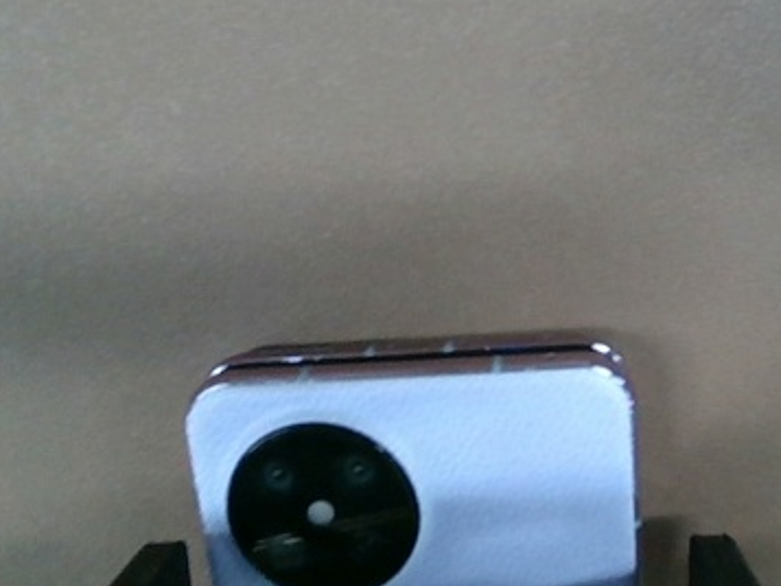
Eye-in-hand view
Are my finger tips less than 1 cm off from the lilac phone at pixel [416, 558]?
No.
